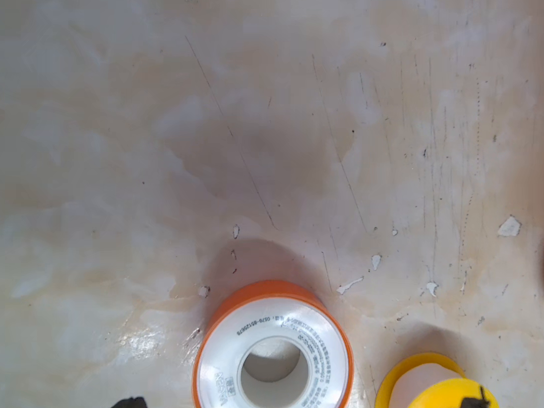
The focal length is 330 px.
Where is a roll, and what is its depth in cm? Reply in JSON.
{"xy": [272, 378], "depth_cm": 16.8}
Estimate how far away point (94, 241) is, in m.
0.151
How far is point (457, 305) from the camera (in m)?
0.182
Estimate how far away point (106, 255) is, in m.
0.152
